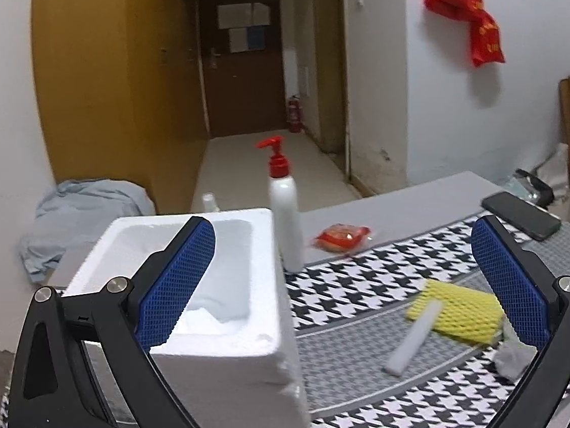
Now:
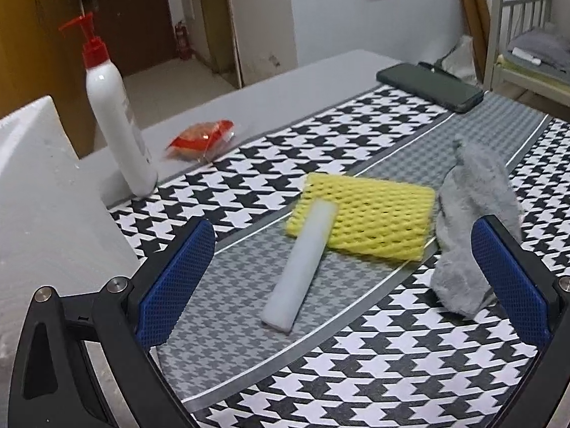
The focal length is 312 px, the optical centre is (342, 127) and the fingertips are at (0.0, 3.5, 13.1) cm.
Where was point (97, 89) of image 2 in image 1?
[281, 193]
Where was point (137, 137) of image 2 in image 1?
[300, 233]
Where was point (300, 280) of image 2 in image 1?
[413, 347]
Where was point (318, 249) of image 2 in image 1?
[427, 330]
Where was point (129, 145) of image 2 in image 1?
[297, 239]
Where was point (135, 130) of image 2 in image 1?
[300, 228]
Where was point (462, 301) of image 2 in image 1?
[509, 371]
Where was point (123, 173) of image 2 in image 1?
[282, 254]
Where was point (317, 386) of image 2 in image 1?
[410, 408]
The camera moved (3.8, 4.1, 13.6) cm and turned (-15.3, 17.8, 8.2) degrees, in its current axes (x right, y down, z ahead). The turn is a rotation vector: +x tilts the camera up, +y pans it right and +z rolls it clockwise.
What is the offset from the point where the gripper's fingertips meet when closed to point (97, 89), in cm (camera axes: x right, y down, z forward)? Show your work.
Match in image 1: (281, 193)
Lens distortion: too large to triangulate
Depth by eye ≈ 22.0 cm
Right of the camera ≈ -22.6 cm
Down from the camera ≈ -3.5 cm
Offset = (right, down, depth) - fingertips = (-22.6, -3.5, 22.0) - (0.0, 3.5, 13.1) = (-22.6, -7.0, 8.9) cm
Between the fingers? no
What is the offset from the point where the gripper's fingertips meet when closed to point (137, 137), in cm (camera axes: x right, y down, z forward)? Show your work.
Match in image 1: (300, 233)
Lens distortion: too large to triangulate
Depth by eye ≈ 27.1 cm
Right of the camera ≈ -21.2 cm
Down from the camera ≈ 1.0 cm
Offset = (right, down, depth) - fingertips = (-21.2, 1.0, 27.1) - (0.0, 3.5, 13.1) = (-21.2, -2.5, 14.0) cm
Between the fingers? no
